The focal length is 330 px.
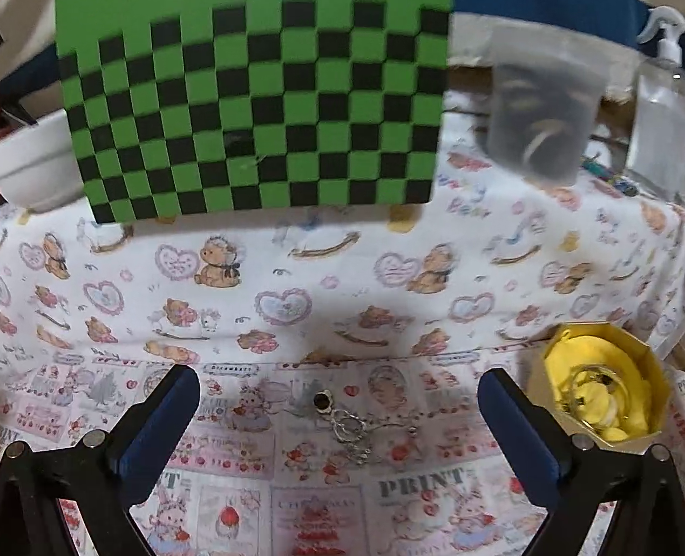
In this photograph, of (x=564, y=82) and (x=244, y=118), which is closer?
(x=244, y=118)

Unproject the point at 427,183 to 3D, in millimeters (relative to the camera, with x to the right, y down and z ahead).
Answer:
(40, -44, 146)

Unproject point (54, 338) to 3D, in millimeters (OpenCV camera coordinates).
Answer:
(-264, 57, 215)

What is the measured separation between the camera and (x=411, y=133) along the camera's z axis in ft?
0.426

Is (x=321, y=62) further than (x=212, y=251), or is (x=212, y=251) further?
(x=212, y=251)

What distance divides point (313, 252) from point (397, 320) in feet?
0.264

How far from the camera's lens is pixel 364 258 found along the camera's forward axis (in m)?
0.192

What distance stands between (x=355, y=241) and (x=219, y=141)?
0.305 feet

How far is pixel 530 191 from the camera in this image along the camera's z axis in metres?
0.179

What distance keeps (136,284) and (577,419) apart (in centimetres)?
30.5

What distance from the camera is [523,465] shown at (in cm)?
6.9

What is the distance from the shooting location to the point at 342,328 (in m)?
0.226

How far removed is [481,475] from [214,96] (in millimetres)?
249

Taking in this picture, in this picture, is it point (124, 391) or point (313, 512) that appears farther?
point (124, 391)

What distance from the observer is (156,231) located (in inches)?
6.56

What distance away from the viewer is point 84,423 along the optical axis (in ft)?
0.580

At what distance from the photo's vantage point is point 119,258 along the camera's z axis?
0.568 feet

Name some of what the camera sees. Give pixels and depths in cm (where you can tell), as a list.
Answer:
- octagonal cardboard jewelry box [603,388]: 18.2 cm
- white bowl [31,166]
- printed tablecloth [317,522]: 15.0 cm
- small dark-stoned ring [323,401]
- green-and-black checkered tissue box [257,96]: 11.3 cm
